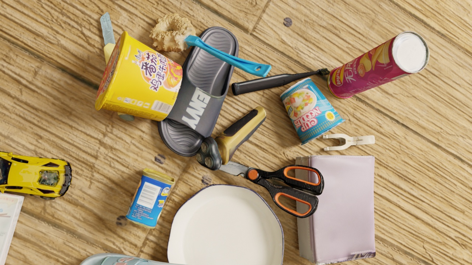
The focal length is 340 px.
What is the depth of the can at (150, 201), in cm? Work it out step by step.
Edge pixels: (160, 172), (140, 225)
Actual size across the line of sight ≈ 9.8 cm
Size in pixels = √((160 - 140)² + (225 - 172)²) = 57 px
Distance from the camera = focal length · actual size / size in pixels = 340 · 9.8 / 57 = 58.5 cm
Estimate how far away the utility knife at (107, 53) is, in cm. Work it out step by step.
Edge pixels: (102, 15), (127, 121)
Actual size across the line of sight ≈ 20.3 cm
Size in pixels = √((127 - 102)² + (121 - 15)²) = 109 px
Distance from the camera = focal length · actual size / size in pixels = 340 · 20.3 / 109 = 63.3 cm
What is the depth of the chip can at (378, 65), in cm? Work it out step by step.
Edge pixels: (330, 90), (426, 42)
Actual size across the line of sight ≈ 20.2 cm
Size in pixels = √((426 - 330)² + (90 - 42)²) = 107 px
Distance from the camera = focal length · actual size / size in pixels = 340 · 20.2 / 107 = 64.2 cm
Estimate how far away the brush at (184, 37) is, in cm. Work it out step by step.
Edge pixels: (149, 35), (271, 66)
Actual size across the line of sight ≈ 22.4 cm
Size in pixels = √((271 - 149)² + (66 - 35)²) = 126 px
Distance from the camera = focal length · actual size / size in pixels = 340 · 22.4 / 126 = 60.4 cm
